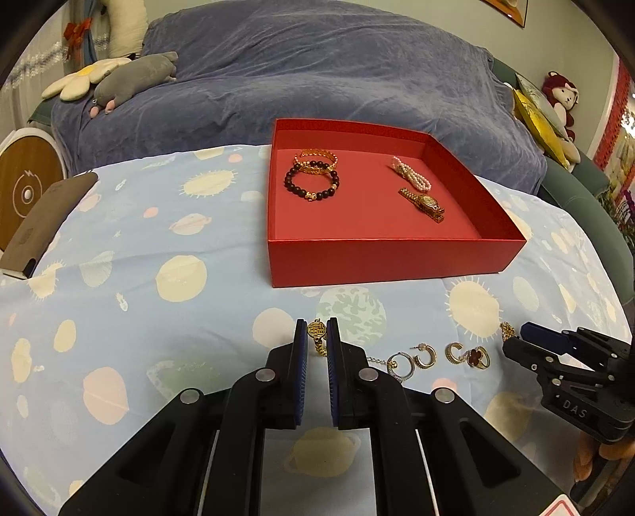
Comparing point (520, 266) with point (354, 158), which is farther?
point (354, 158)

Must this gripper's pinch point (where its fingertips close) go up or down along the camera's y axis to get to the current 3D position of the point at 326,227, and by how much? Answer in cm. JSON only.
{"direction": "up", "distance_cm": 7.2}

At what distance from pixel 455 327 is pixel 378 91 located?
83.2 cm

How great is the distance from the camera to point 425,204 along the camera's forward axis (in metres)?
0.251

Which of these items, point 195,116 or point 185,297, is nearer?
point 185,297

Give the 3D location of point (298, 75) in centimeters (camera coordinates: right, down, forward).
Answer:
(-8.1, -74.8, 74.4)

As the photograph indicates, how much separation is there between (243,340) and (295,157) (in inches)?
9.20

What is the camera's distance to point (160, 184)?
0.250m

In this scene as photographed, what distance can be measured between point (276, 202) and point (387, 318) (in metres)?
0.156

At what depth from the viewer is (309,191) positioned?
0.821 ft

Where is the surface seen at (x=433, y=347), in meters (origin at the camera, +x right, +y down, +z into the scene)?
(0.085, 0.059, 0.162)

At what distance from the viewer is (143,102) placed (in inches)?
21.89

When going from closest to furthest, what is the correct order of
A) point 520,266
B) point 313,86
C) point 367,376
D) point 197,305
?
point 367,376
point 197,305
point 520,266
point 313,86

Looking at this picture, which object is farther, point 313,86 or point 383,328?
point 313,86

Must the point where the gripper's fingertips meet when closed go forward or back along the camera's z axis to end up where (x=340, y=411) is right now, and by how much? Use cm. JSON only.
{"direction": "back", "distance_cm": 6.7}

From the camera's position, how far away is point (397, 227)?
9.47 inches

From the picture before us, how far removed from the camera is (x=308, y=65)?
778 millimetres

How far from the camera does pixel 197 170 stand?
0.275 meters

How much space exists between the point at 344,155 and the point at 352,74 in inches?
32.00

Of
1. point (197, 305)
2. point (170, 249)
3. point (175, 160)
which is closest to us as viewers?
point (197, 305)

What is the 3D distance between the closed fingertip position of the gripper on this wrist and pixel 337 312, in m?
0.045

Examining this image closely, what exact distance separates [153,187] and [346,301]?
269mm

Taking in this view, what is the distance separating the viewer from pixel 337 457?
0.363 feet

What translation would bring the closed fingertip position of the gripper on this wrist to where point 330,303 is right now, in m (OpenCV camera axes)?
(0.009, -0.008, 0.046)

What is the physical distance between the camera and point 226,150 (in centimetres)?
31.2

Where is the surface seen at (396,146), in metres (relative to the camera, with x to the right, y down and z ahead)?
(0.120, -0.187, 0.335)

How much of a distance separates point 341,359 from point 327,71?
1.095 m
